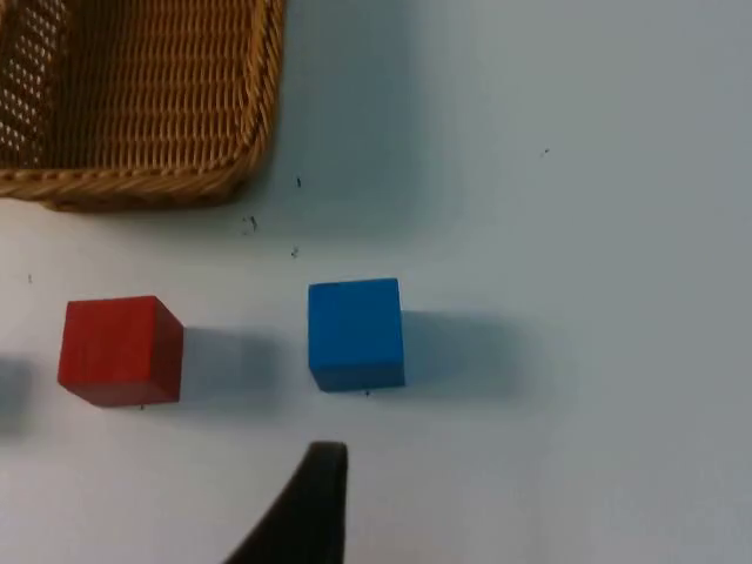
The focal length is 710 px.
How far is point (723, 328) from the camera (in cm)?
42.3
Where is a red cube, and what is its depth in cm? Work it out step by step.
Position in the image: (121, 355)
Endpoints: (61, 351), (181, 351)
Size in pixels = 181 - 61 = 120 px
True size ~ 6.6 cm
Distance from the camera = focal length * true size / size in pixels = 710 * 6.6 / 120 = 39.0 cm
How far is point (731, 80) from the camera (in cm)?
49.5
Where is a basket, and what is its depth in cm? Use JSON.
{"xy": [136, 102], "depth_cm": 51.7}
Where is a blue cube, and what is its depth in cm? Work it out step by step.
Position in the image: (354, 316)
Endpoints: (351, 282), (358, 389)
Size in pixels = sqrt((358 - 351)**2 + (389 - 282)**2) = 107 px
True size ~ 6.3 cm
Distance from the camera = focal length * true size / size in pixels = 710 * 6.3 / 107 = 41.8 cm
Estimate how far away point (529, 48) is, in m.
0.518
